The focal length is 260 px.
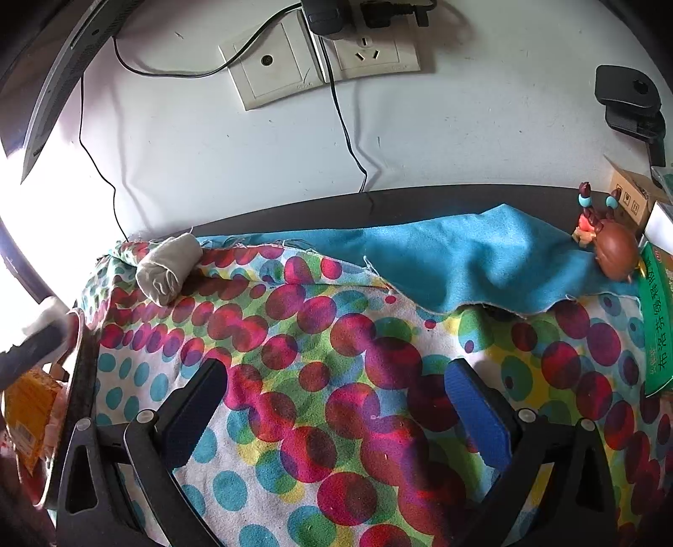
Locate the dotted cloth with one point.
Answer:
(337, 337)

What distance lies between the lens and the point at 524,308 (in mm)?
114

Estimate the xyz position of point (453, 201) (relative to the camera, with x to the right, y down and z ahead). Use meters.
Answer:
(0.106, -0.077, 0.210)

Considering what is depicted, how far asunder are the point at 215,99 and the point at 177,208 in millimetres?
190

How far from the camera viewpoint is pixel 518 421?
0.054 m

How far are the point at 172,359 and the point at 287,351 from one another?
0.106 metres

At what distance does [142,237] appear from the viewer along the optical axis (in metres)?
0.389

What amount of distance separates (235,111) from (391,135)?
0.578 feet

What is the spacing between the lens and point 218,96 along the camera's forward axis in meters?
0.212

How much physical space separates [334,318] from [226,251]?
13.6cm

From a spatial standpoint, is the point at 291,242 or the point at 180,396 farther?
the point at 291,242

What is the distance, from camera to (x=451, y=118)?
20.9 centimetres

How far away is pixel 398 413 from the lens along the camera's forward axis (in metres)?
0.109

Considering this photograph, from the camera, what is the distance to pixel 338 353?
5.56 inches

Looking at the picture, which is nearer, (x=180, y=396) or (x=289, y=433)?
(x=180, y=396)

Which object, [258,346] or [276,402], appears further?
[258,346]

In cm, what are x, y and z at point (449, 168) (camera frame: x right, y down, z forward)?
(12.8, -13.3, 25.2)

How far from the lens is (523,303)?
0.381 feet
